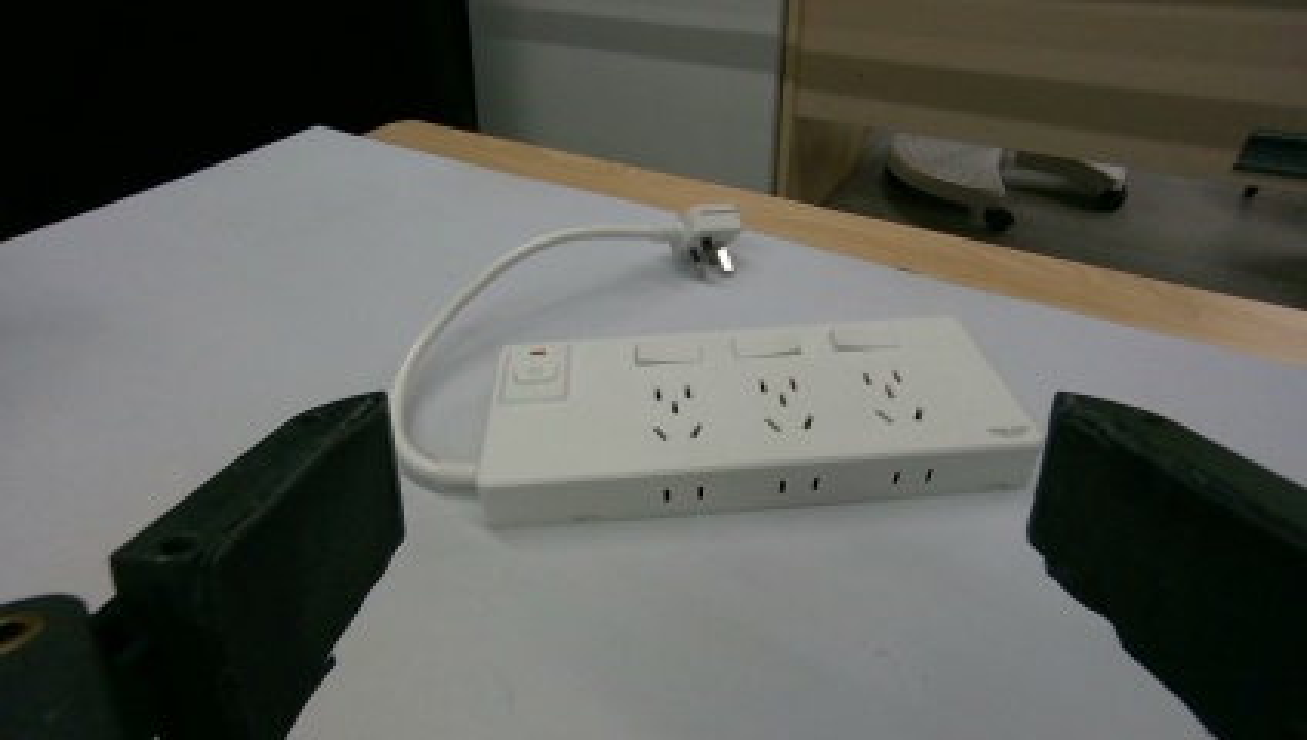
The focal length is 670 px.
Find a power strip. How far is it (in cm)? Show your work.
Location: (670, 423)
Edges: (485, 437), (1017, 401)
Span in the image = √((1017 − 485)² + (437 − 401)²) = 533 px
Actual span ≈ 21.1 cm
Distance = focal length × actual span / span in the image = 670 × 21.1 / 533 = 26.5 cm
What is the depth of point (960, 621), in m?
0.220
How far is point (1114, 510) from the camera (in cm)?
7.5
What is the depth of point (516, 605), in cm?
23.2
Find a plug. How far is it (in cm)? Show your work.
Location: (710, 223)
Edges: (700, 271), (714, 205)
Span in the image = √((714 − 700)² + (271 − 205)²) = 67 px
Actual span ≈ 3.9 cm
Distance = focal length × actual span / span in the image = 670 × 3.9 / 67 = 39.0 cm
